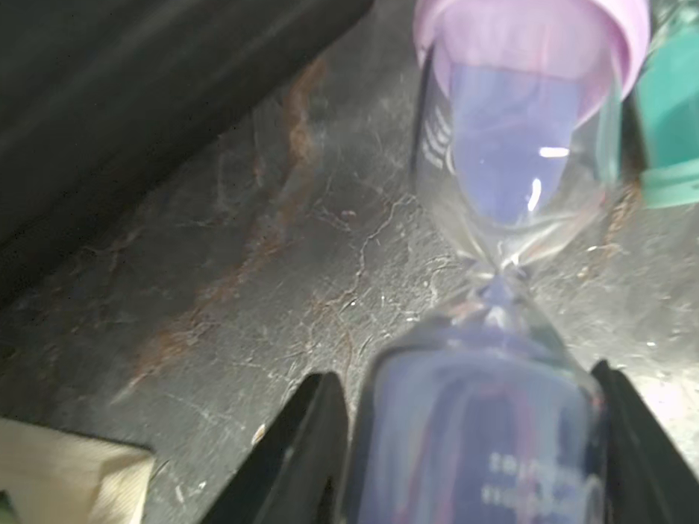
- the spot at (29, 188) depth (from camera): 121 mm
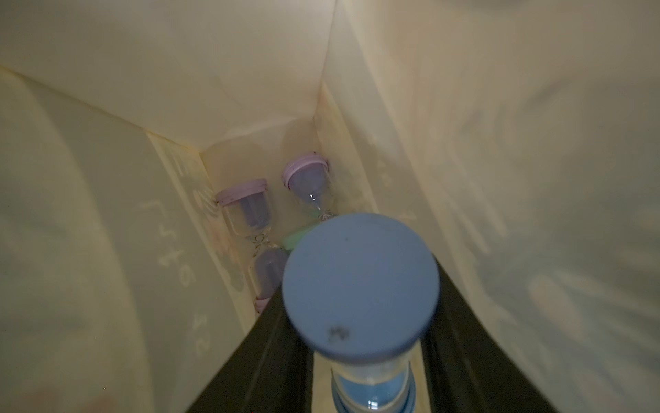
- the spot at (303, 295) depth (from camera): 69 mm
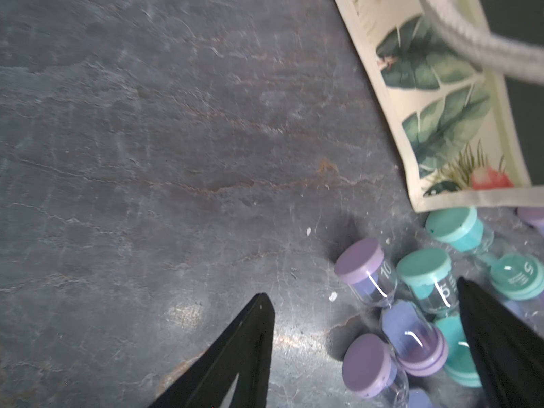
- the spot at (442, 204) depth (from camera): 206 mm
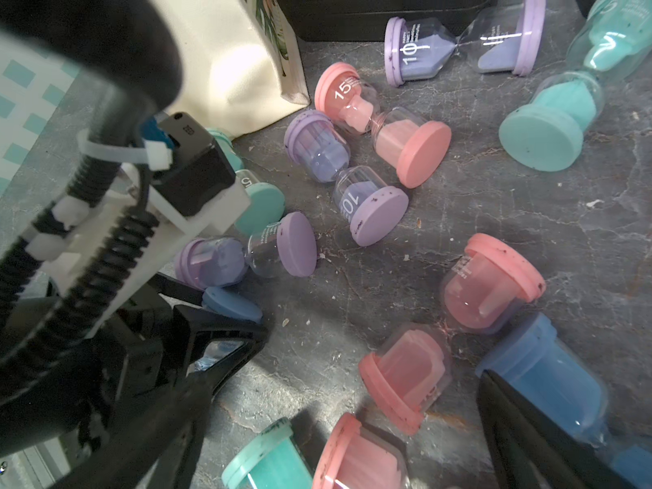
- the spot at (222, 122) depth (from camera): 284 mm
